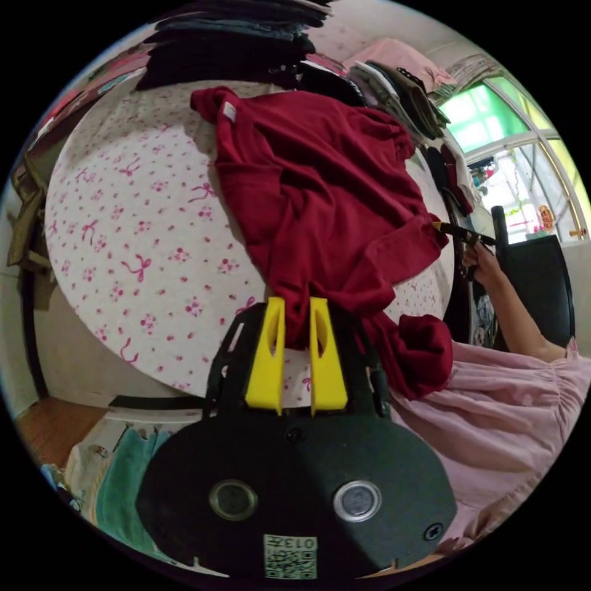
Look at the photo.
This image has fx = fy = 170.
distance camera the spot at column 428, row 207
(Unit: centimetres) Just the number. 38.0
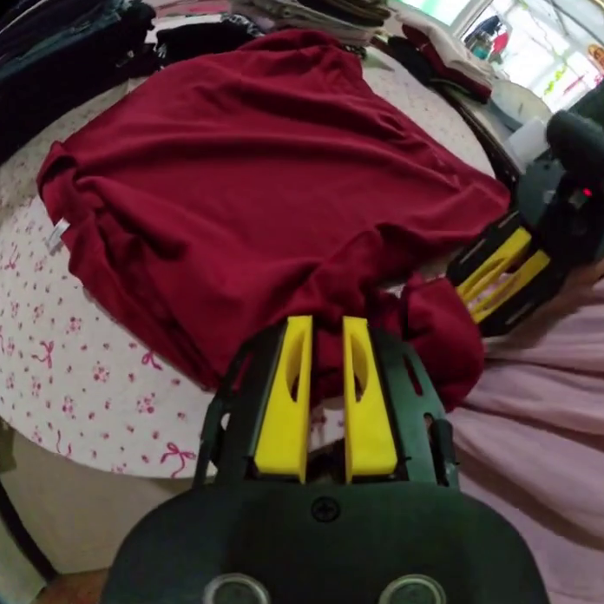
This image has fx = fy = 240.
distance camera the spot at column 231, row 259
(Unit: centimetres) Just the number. 18.6
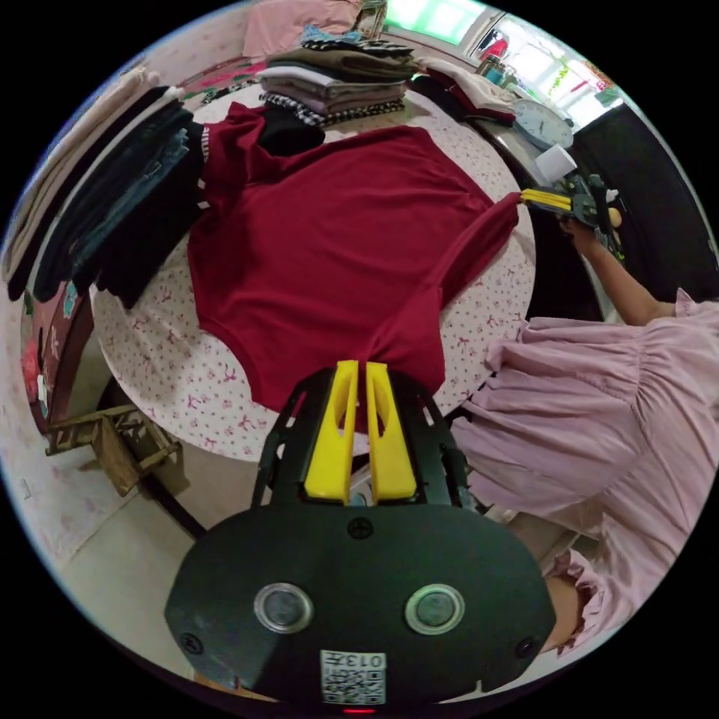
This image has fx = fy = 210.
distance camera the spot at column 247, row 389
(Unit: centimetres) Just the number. 28.7
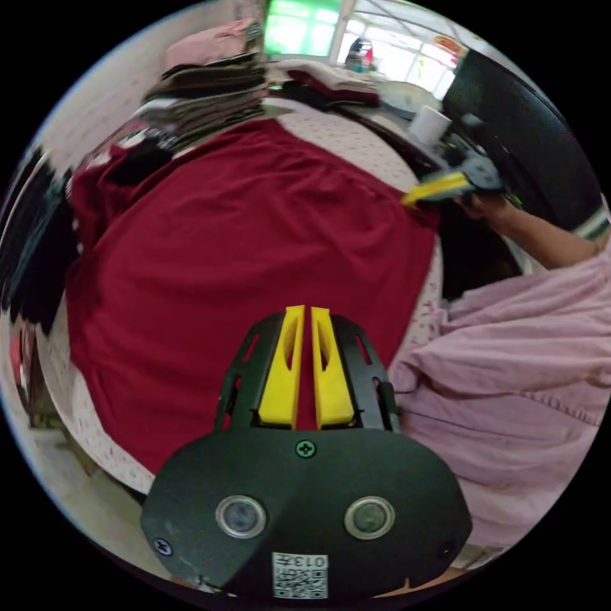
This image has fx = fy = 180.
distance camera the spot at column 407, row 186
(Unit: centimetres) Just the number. 28.0
